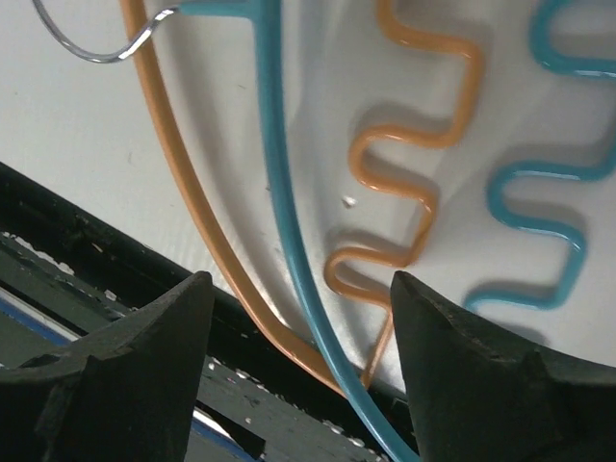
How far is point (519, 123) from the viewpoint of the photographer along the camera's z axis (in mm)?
124

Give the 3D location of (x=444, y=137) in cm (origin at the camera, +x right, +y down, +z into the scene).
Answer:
(4.3, -3.0, 13.2)

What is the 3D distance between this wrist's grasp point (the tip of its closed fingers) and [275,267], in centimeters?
3.0

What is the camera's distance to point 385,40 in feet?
0.412

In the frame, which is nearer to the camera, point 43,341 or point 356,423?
point 356,423

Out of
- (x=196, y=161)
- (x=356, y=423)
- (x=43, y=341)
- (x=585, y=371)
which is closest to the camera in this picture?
(x=585, y=371)

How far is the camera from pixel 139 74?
0.464 ft

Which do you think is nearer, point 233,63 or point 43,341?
point 233,63

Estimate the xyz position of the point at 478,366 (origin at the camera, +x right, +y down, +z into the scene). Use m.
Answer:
(0.031, 0.024, 0.075)

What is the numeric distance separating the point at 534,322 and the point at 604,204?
0.049 metres

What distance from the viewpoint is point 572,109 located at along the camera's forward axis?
4.64 inches

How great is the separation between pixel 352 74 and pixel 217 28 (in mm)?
50

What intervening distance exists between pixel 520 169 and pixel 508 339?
6.4 centimetres

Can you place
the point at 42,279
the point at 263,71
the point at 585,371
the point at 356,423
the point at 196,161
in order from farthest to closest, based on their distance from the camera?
the point at 42,279, the point at 356,423, the point at 196,161, the point at 263,71, the point at 585,371

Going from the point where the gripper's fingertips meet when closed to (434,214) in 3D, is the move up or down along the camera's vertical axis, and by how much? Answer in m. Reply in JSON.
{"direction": "up", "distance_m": 0.023}

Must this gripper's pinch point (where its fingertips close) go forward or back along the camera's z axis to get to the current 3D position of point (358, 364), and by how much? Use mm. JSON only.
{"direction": "forward", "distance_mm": 37}

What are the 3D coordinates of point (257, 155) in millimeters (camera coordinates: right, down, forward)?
(-19, -28, 157)

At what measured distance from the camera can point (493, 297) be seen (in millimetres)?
151

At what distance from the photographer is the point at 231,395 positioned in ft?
0.724

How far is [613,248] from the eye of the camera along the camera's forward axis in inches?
5.15

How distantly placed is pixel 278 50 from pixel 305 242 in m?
0.073

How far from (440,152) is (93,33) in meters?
0.136

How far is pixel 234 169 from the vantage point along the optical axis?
0.534 feet

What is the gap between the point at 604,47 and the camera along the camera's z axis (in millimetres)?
109

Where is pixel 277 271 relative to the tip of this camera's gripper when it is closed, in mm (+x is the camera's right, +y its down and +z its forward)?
(-11, 1, 29)

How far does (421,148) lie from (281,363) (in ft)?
0.430

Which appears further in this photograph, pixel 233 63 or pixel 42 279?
pixel 42 279
